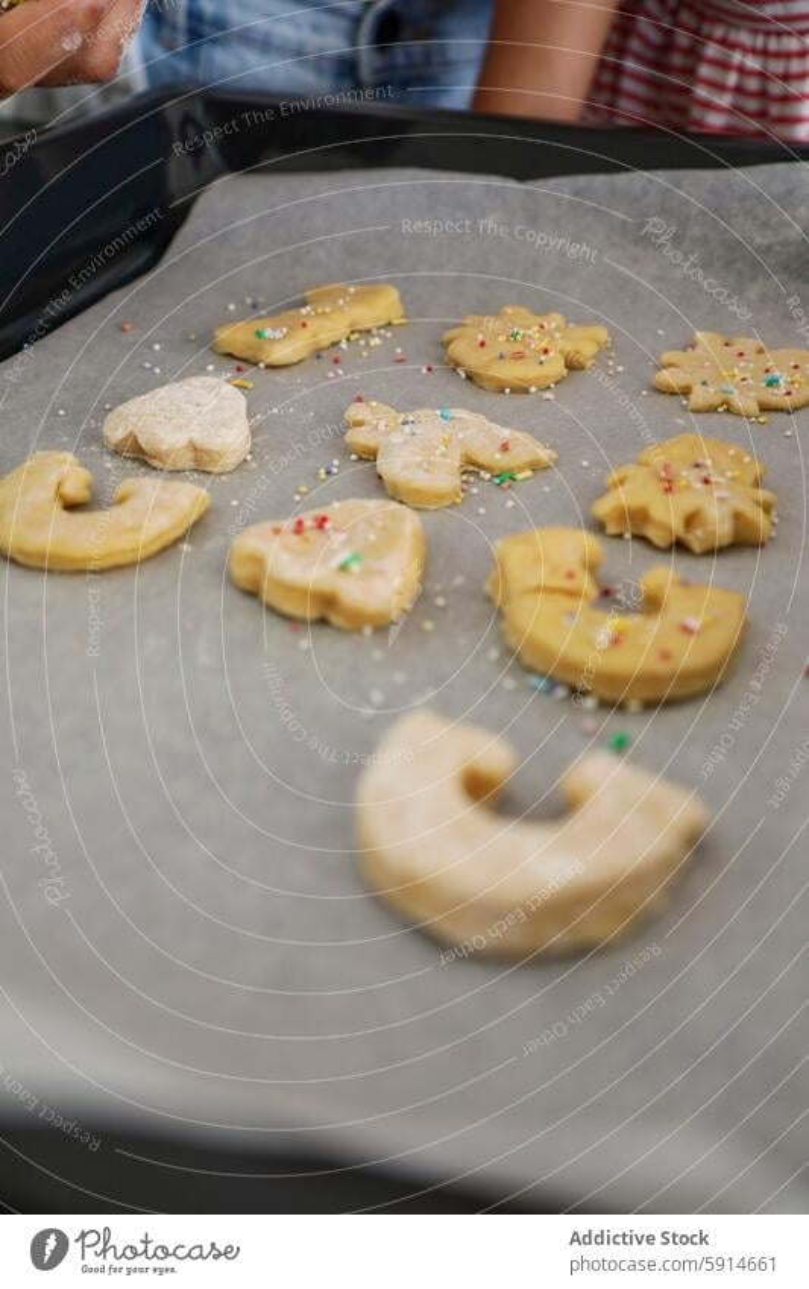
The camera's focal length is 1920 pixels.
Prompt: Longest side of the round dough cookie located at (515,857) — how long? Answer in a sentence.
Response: Based on the photo, the length of the round dough cookie located at (515,857) is estimated at 63 mm.

